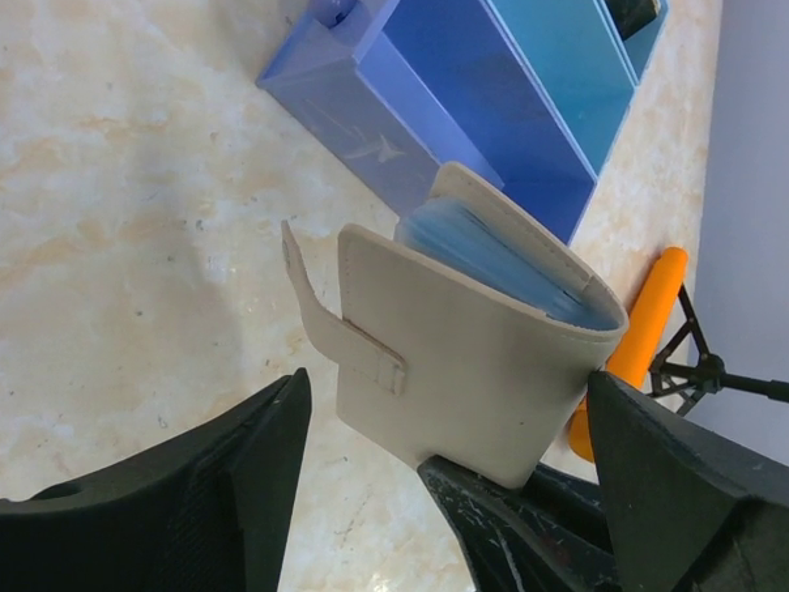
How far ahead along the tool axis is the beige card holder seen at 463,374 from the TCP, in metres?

0.012 metres

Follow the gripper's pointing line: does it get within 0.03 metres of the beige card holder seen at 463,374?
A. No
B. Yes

B

